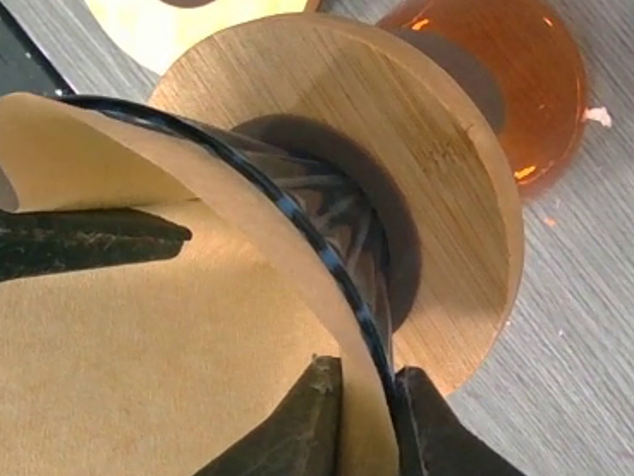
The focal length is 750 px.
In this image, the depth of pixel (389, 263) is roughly 163 mm.
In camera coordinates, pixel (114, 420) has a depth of 161 mm.
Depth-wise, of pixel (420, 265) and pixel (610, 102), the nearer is pixel (420, 265).
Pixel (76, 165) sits 125 mm from the camera.
